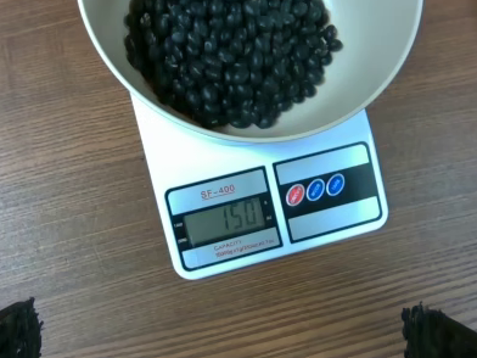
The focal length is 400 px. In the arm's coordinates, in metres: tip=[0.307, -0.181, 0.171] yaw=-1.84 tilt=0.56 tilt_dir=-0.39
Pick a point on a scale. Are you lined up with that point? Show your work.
Scale: pixel (259, 200)
Where the gripper would land: (211, 264)
Gap right in the image ≈ 0.032 m
Gap up in the image ≈ 0.042 m
Image right, in the arm's axes = (cos(yaw), sin(yaw)) = (cos(-1.84), sin(-1.84)) = (-0.266, -0.964)
Image up, in the arm's axes = (-sin(yaw), cos(yaw)) = (0.964, -0.266)
Move = gap right × image right + gap up × image up = 0.032 × (-0.266, -0.964) + 0.042 × (0.964, -0.266) = (0.032, -0.042) m
Goal = tip + move = (0.307, -0.181) + (0.032, -0.042) = (0.339, -0.223) m
Distance to move = √(0.032² + (-0.042)²) = 0.053 m
Lined up (within 0.02 m)? 0.053 ≥ 0.02, so no
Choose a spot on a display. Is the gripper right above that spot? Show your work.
Display: pixel (215, 223)
Where the gripper would land: (211, 264)
Gap right in the image ≈ 0.003 m
Gap up in the image ≈ 0.027 m
Image right, in the arm's axes = (cos(yaw), sin(yaw)) = (cos(-1.84), sin(-1.84)) = (-0.266, -0.964)
Image up, in the arm's axes = (-sin(yaw), cos(yaw)) = (0.964, -0.266)
Move = gap right × image right + gap up × image up = 0.003 × (-0.266, -0.964) + 0.027 × (0.964, -0.266) = (0.025, -0.010) m
Goal = tip + move = (0.307, -0.181) + (0.025, -0.010) = (0.332, -0.191) m
Distance to move = √(0.025² + (-0.010)²) = 0.027 m
Lined up (within 0.02 m)? 0.027 ≥ 0.02, so no
